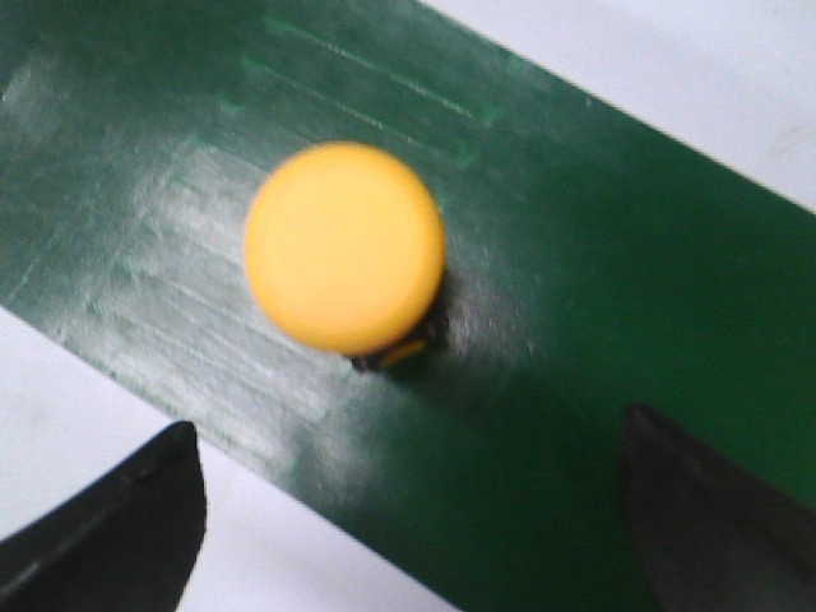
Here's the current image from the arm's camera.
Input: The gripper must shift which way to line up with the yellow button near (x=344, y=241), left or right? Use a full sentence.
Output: Relative to my fingers, the yellow button near (x=344, y=241) is on my left.
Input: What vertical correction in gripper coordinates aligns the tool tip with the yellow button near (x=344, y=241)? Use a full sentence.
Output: For the arm to point straight at the yellow button near (x=344, y=241), its up/down shift in the tool frame is 38 mm up.
